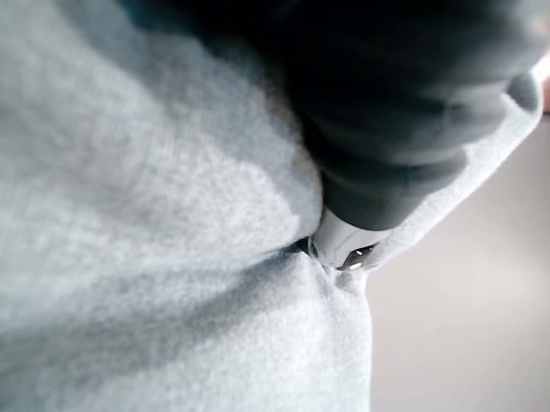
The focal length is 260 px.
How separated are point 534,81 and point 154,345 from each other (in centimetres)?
13.9

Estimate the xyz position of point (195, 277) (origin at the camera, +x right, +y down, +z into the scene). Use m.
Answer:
(-0.024, 0.017, 0.071)

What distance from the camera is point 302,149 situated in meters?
0.07

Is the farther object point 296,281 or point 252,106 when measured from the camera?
point 296,281

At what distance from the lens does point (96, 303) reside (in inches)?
2.38

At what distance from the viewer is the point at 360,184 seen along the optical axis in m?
0.06

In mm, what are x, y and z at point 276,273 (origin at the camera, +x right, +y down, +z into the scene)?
(-2, 18, 78)

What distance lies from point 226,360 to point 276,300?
0.065ft

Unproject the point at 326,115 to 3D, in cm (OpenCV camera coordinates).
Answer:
(1.0, -2.2, 5.7)

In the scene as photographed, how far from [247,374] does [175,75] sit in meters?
0.07

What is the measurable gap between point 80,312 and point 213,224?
0.115 feet

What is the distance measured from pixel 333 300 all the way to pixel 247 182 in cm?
6.2

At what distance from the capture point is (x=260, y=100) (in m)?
0.06

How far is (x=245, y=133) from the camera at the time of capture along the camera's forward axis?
6.2cm

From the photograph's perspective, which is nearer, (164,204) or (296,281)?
(164,204)

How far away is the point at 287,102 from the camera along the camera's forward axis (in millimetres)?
65

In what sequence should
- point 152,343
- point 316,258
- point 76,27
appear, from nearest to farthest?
point 76,27
point 152,343
point 316,258

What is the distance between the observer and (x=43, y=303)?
54mm

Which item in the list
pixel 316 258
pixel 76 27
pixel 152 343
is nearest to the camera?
pixel 76 27

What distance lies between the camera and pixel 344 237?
0.07 m

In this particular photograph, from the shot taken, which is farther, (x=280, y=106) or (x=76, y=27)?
(x=280, y=106)

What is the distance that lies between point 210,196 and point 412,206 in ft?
0.18

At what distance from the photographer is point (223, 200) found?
6.5 cm
